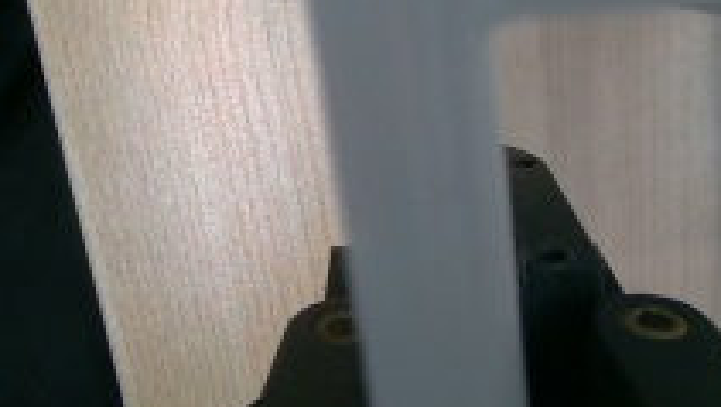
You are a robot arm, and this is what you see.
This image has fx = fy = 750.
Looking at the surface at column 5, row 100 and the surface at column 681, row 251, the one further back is the surface at column 5, row 100.
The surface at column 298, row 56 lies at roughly 12.0 cm from the camera.
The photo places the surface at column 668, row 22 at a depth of 11.5 cm.
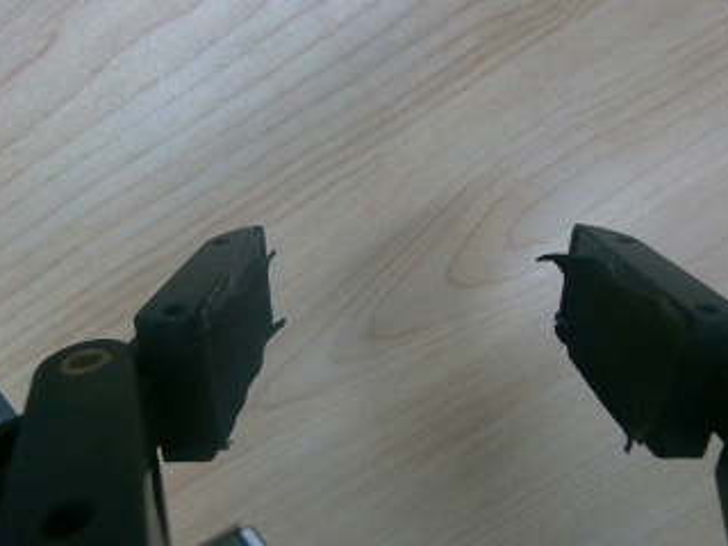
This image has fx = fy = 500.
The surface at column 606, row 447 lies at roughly 15.7 cm from the camera.
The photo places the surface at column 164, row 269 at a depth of 16.0 cm.
